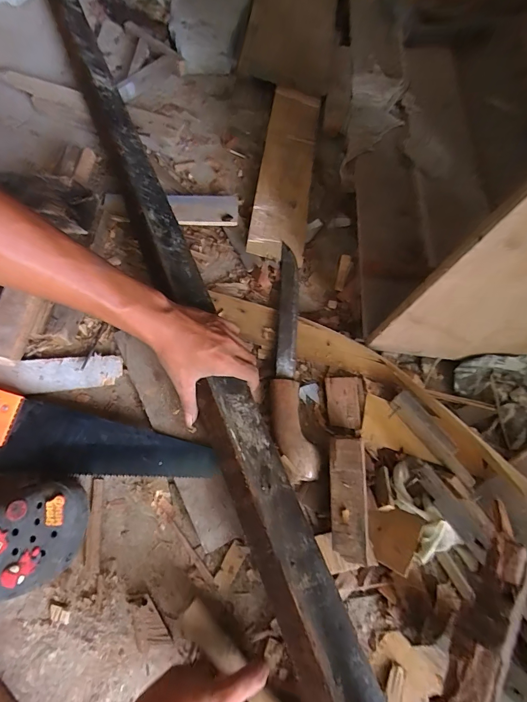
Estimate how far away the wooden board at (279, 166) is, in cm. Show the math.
Endpoints: (301, 92), (275, 261)
Physical size ~ 32.0 cm
Size in the image = sqrt((301 - 275)**2 + (261 - 92)**2) = 171 px
Focal length ~ 360 px
Distance = focal length * physical size / size in the image = 360 * 32.0 / 171 = 67.4 cm
